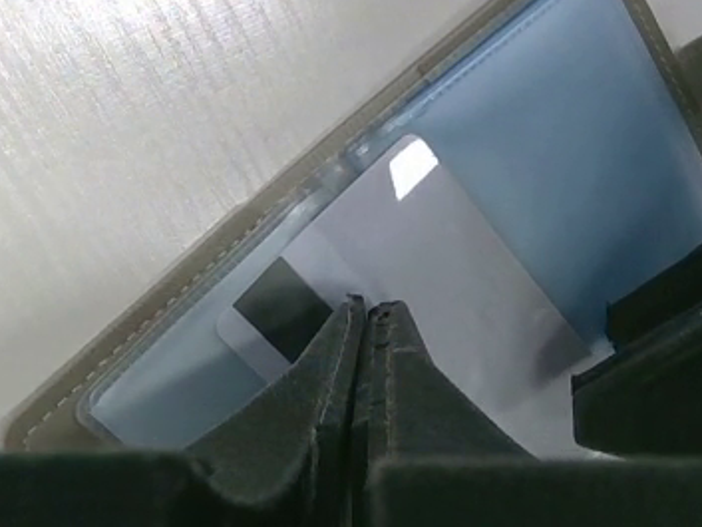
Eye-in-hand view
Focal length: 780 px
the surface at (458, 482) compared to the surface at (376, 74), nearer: The surface at (458, 482)
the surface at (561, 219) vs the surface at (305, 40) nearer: The surface at (305, 40)
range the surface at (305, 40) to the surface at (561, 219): 7cm
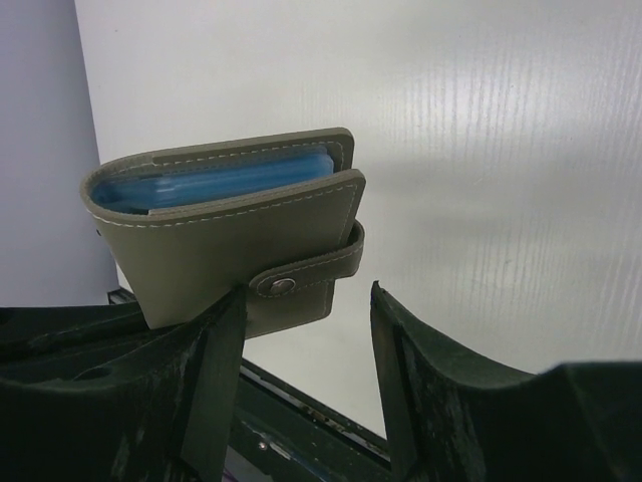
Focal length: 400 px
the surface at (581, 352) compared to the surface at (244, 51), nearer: The surface at (581, 352)
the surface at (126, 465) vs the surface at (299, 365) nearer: The surface at (126, 465)
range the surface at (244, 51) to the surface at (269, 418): 41cm
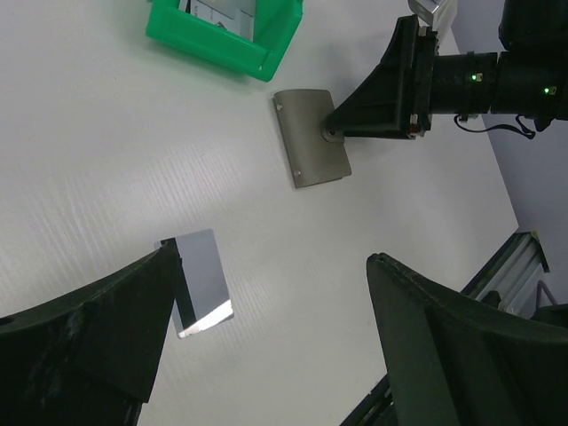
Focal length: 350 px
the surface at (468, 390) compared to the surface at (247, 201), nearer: The surface at (468, 390)
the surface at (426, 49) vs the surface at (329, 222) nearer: The surface at (426, 49)
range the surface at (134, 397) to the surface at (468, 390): 10cm
